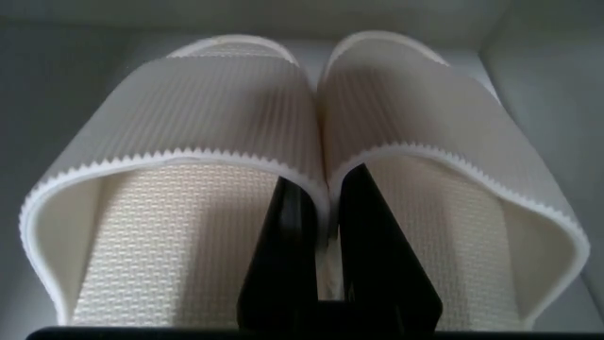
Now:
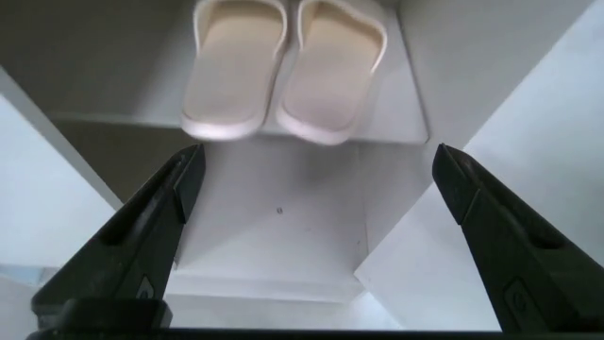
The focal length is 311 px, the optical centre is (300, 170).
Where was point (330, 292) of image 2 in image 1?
out of view
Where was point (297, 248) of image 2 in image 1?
out of view
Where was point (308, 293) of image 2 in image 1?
out of view
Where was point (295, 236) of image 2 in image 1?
out of view
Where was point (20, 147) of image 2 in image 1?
out of view
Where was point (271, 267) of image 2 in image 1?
out of view
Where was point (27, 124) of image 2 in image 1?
out of view
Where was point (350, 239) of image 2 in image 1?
out of view
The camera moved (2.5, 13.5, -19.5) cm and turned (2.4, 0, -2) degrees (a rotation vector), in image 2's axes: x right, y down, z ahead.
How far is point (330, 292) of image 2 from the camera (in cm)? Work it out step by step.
Match in image 1: out of view, so can't triangulate
Depth: about 47.2 cm
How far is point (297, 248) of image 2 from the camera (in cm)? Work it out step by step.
Match in image 1: out of view, so can't triangulate
Depth: about 50.6 cm
